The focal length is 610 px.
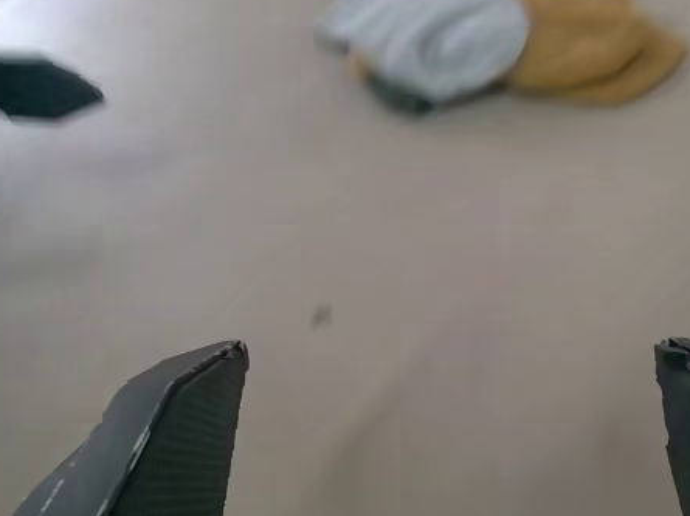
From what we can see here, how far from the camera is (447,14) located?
0.320m

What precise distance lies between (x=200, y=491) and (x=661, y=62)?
27.5cm

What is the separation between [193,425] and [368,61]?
0.292 metres

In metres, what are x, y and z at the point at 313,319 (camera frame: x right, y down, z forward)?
(-0.011, 0.023, 0.223)

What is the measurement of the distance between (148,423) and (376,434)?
11.4 centimetres

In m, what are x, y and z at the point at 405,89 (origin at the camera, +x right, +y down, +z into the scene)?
(0.031, -0.085, 0.312)

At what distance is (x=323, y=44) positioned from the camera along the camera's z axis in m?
0.406

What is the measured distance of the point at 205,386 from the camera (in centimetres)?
8.3

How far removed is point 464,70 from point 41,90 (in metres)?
0.192

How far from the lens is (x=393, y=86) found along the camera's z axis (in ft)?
1.055

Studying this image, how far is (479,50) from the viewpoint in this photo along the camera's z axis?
0.970ft

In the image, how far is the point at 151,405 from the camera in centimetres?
7.2

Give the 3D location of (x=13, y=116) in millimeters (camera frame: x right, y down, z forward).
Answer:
(-150, -64, 293)

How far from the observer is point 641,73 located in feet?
0.876

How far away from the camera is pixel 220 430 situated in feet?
0.287

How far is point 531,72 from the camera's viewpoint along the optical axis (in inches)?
10.94
